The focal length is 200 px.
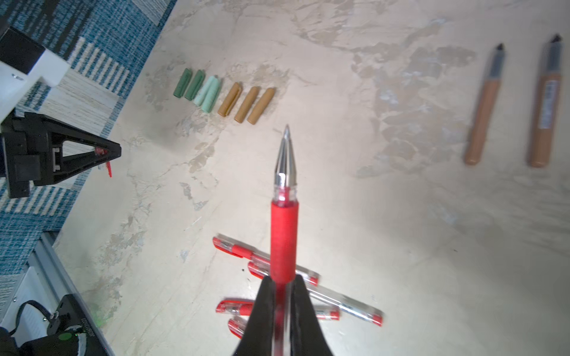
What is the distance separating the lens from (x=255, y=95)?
31.6 centimetres

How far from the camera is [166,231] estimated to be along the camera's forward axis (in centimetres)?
32.7

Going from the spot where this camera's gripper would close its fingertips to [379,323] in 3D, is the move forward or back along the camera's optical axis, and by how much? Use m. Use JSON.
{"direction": "forward", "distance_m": 0.089}

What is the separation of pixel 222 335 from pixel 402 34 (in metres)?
0.416

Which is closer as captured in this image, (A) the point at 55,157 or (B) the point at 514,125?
(B) the point at 514,125

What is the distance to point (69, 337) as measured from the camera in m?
0.318

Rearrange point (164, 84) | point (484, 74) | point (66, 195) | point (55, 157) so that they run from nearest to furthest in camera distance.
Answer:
point (484, 74) < point (55, 157) < point (164, 84) < point (66, 195)

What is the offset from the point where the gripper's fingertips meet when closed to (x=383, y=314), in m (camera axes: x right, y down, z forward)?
(0.097, 0.073, 0.095)

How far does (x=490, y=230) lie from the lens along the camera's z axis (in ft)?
0.571

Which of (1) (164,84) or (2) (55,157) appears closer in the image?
(2) (55,157)

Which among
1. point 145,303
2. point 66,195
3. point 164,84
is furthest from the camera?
point 66,195

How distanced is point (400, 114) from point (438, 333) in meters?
0.199

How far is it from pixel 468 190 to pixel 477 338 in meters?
0.114

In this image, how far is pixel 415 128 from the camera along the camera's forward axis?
0.218 metres

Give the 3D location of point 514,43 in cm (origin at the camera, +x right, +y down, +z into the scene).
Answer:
(23.3, -12.5, 20.2)

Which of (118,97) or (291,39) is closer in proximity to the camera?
(291,39)

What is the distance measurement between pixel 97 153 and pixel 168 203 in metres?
0.116

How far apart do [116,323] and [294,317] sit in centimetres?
40.9

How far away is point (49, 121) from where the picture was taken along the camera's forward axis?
0.739ft

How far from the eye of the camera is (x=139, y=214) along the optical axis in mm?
365

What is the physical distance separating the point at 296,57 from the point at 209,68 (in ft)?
0.602

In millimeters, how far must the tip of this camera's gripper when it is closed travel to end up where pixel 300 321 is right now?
29

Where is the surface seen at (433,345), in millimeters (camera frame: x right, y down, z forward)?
(129, 136, 171)

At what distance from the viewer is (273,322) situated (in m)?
0.084

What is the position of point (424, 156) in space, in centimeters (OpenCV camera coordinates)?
(14.8, -1.9, 20.8)

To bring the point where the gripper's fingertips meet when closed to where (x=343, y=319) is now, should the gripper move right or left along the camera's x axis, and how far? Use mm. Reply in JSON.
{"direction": "right", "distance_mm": 63}

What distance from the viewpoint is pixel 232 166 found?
307 mm
